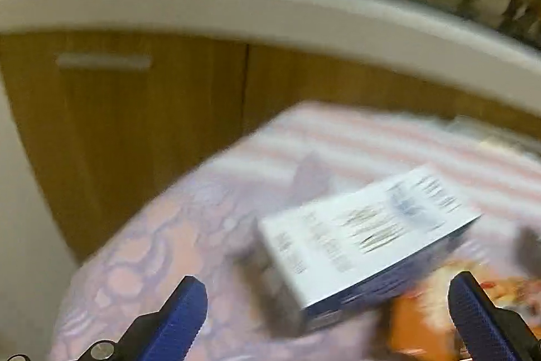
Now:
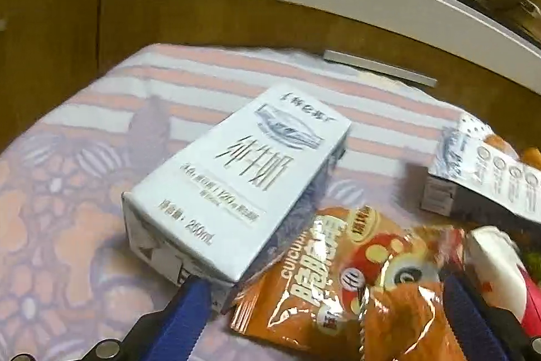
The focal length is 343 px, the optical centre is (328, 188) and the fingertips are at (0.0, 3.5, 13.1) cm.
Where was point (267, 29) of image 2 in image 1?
[404, 94]
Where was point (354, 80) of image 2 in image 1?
[479, 144]
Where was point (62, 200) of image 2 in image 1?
[236, 237]
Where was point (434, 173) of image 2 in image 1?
out of view
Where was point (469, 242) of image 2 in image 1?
out of view
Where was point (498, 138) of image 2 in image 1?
out of view
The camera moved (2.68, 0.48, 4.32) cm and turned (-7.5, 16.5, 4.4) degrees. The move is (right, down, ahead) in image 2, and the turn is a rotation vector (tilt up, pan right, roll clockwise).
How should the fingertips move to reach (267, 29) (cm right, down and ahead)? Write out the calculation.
Same point in image 1: (404, 94)
Lens distortion: too large to triangulate
Depth by eye ~ 29.5 cm
Right of the camera ~ -5.7 cm
Down from the camera ~ -14.9 cm
From the fingertips = (right, down, depth) - fingertips = (-5.7, -14.9, 29.5) - (0.0, 3.5, 13.1) = (-5.7, -18.4, 16.4) cm
If I closed now, would that point be between the fingertips? no
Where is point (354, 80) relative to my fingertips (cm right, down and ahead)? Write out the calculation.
Same point in image 1: (479, 144)
Lens distortion: too large to triangulate
Depth by eye ~ 30.3 cm
Right of the camera ~ 2.3 cm
Down from the camera ~ -9.9 cm
From the fingertips = (right, down, depth) - fingertips = (2.3, -9.9, 30.3) - (0.0, 3.5, 13.1) = (2.3, -13.4, 17.2) cm
If I closed now, would that point be between the fingertips? no
